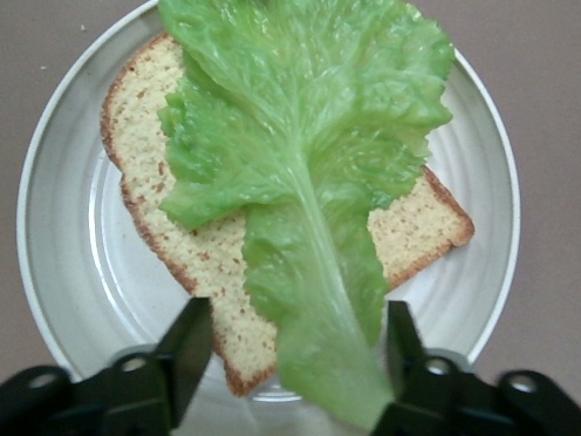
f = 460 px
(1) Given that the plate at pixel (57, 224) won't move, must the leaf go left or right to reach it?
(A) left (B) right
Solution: (A) left
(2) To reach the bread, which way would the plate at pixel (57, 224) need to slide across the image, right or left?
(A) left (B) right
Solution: (B) right
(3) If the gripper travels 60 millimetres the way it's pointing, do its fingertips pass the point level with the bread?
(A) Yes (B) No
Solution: (A) Yes
